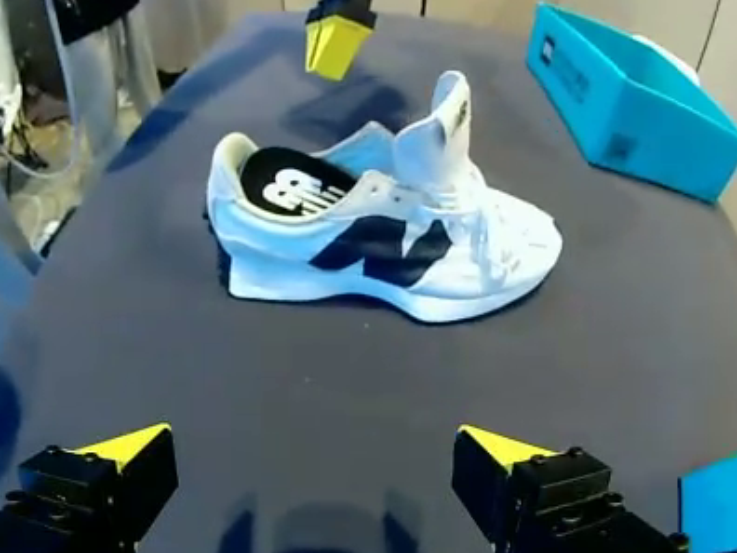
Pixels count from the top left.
Query: How far is the surface at x=40, y=110 from me, looking through this camera (meters)?
Result: approximately 1.949m
Query: How far is the surface at x=326, y=276 from me, looking through this camera (meters)?
Result: approximately 0.295m
Query: How far is the surface at x=192, y=490 from me, looking through this camera (meters)?
Result: approximately 0.216m
